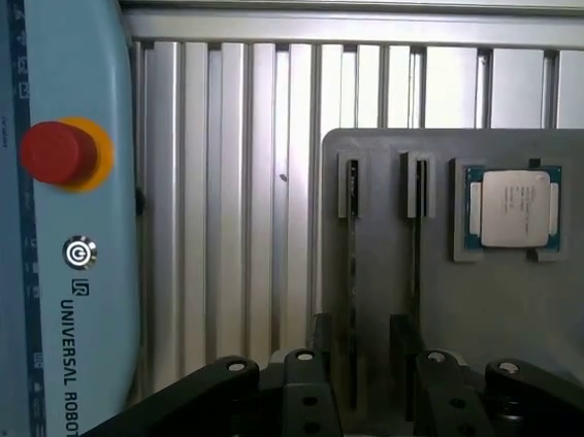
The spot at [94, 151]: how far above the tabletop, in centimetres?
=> Approx. 5.1 cm.
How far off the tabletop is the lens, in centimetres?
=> Approx. 24.7 cm.
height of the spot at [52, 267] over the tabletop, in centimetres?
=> Approx. 4.4 cm.
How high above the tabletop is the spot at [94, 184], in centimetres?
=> Approx. 4.5 cm.
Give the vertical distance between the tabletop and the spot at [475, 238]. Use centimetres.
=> Approx. 2.1 cm.
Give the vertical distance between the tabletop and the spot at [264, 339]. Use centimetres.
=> Approx. 0.0 cm.
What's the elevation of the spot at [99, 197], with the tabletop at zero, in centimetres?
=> Approx. 4.4 cm.
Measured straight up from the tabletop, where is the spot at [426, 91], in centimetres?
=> Approx. 0.0 cm.
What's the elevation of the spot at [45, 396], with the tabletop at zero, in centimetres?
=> Approx. 4.3 cm.
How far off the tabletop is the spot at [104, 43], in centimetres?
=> Approx. 4.4 cm.
